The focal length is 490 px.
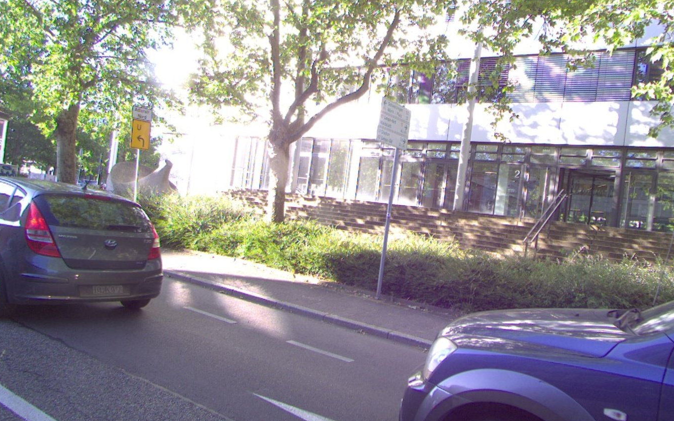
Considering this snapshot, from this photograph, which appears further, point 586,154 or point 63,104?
point 586,154

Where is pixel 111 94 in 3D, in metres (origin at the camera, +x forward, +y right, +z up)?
(20.52, -8.87, 4.42)

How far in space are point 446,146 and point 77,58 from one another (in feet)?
60.0

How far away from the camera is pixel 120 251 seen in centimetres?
585

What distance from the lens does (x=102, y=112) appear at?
932 inches

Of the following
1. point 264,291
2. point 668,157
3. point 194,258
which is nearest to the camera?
point 264,291

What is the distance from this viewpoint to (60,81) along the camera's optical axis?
15771 mm

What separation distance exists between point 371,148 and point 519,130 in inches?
318

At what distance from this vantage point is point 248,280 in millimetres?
9858

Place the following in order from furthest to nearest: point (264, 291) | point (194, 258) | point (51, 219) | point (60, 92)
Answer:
point (60, 92)
point (194, 258)
point (264, 291)
point (51, 219)

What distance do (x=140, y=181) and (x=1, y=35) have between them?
265 inches

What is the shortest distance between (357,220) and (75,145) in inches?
402

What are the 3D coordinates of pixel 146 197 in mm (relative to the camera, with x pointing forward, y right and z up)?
(16095, -5934, 386)

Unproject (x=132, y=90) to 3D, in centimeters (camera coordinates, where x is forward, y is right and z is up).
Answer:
(2343, -921, 522)

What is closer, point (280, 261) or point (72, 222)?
point (72, 222)

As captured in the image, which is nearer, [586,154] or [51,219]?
[51,219]

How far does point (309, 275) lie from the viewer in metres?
10.6

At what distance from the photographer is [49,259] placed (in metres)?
5.28

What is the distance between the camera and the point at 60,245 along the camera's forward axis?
5.34 meters

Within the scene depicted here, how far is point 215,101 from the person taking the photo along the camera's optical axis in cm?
1271

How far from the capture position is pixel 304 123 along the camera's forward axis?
13568 mm

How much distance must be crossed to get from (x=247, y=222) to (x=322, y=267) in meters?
4.08

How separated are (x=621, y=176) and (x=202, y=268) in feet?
53.0
